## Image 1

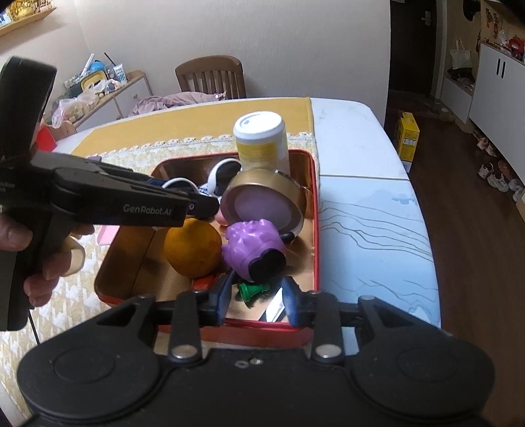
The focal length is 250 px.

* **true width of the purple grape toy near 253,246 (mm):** 53
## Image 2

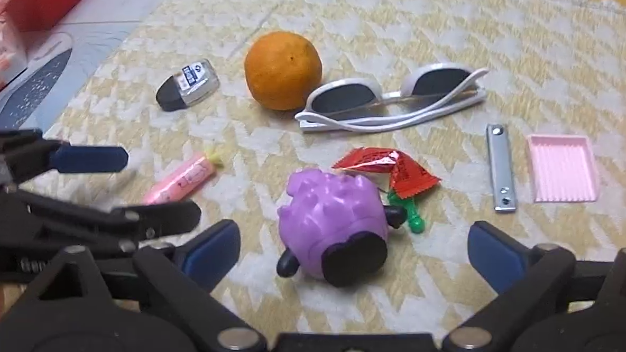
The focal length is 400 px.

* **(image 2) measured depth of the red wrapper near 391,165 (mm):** 215
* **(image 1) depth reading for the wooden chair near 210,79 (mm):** 1068
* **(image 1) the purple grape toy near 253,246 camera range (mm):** 192
